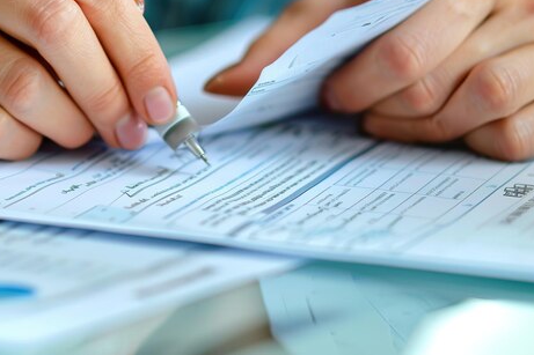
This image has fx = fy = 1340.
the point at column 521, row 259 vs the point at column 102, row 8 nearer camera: The point at column 521, row 259
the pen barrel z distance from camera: 481 millimetres
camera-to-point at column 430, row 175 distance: 479 millimetres
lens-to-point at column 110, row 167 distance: 492 millimetres
